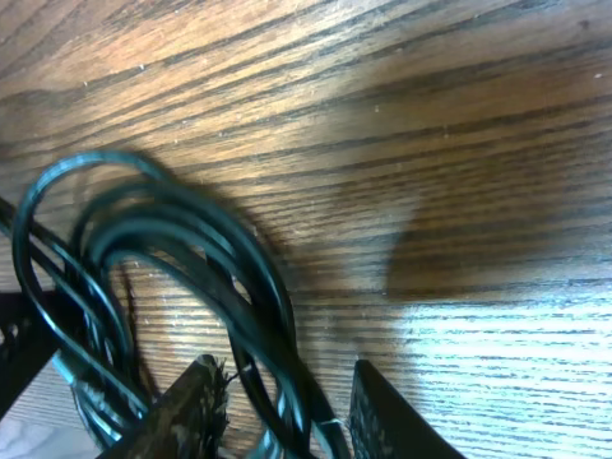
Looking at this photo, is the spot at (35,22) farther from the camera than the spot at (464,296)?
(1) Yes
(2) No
1

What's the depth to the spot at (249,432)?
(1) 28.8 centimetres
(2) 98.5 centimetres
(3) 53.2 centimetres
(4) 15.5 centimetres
4

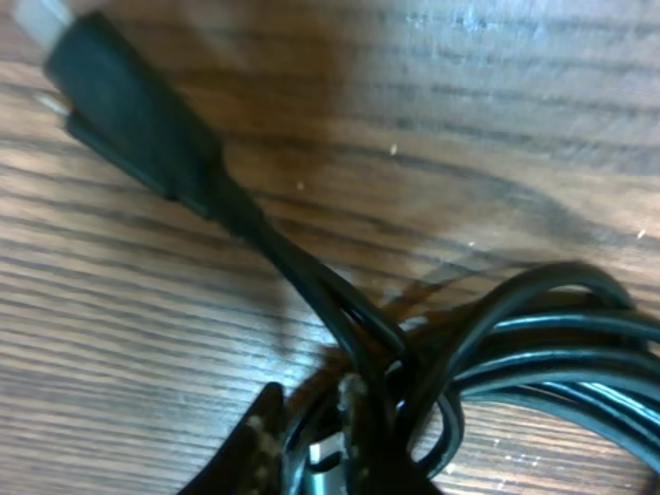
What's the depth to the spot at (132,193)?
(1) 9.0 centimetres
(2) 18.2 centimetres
1

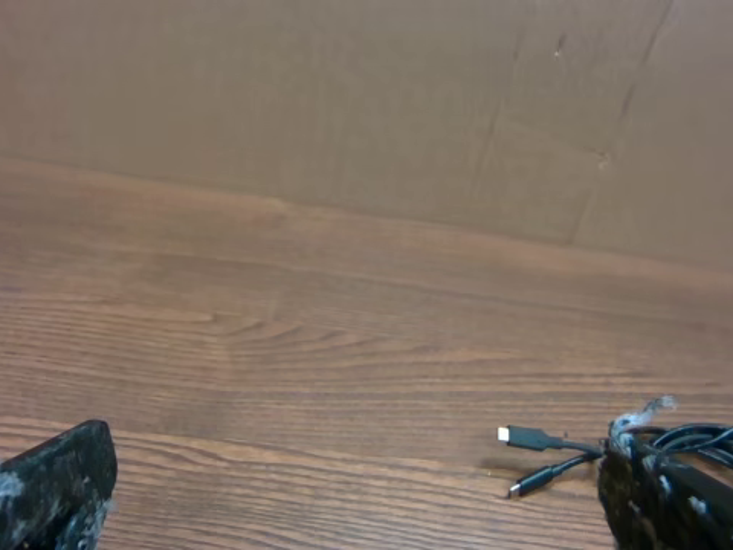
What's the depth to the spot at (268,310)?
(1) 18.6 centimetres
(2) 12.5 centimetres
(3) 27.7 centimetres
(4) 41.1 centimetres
4

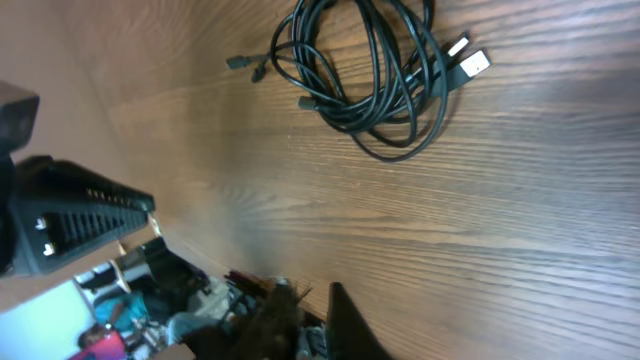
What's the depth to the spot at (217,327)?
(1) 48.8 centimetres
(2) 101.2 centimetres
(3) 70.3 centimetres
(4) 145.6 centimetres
1

